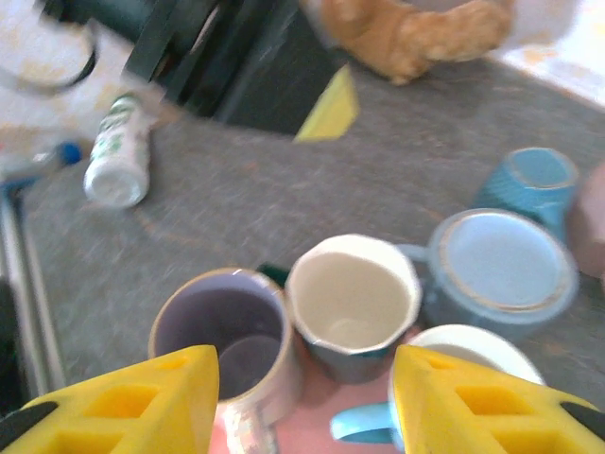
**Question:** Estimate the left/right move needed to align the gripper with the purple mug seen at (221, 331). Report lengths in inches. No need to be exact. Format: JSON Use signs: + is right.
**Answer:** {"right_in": -3}

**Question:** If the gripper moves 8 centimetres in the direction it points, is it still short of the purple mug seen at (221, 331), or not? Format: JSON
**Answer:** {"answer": true}

